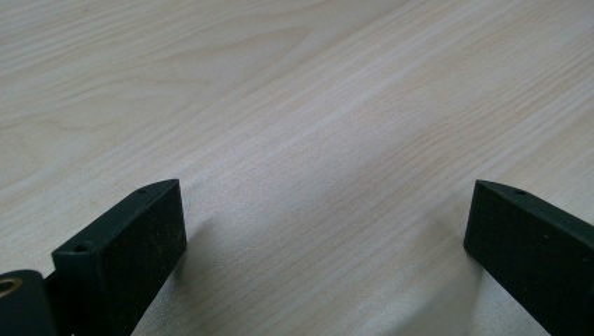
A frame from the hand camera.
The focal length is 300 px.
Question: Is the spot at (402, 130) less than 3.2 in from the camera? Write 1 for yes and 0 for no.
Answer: 0

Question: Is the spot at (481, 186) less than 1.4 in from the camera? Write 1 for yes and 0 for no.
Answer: 0

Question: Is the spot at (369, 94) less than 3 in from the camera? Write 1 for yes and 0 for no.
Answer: 0

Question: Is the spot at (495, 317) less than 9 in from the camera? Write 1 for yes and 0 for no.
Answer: 1

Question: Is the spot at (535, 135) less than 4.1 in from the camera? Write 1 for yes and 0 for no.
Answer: 0

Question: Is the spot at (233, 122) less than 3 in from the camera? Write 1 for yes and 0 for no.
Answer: 0

